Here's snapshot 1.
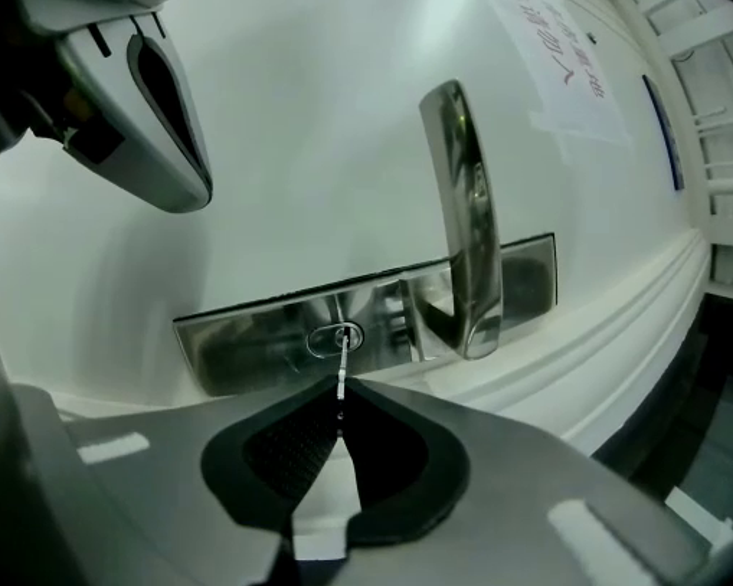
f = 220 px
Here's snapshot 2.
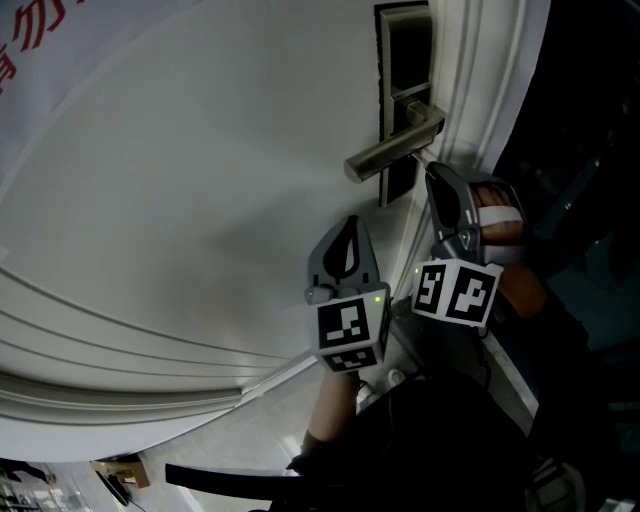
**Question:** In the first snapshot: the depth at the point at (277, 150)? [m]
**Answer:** Roughly 0.124 m from the viewpoint.

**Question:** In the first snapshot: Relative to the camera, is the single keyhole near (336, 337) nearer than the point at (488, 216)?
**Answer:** No

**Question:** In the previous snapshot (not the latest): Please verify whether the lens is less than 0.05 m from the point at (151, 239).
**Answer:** No

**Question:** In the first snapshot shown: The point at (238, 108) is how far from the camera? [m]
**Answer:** The camera is 0.110 m from the point at (238, 108).

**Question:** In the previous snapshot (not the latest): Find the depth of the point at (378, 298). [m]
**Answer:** I'd say 0.143 m.

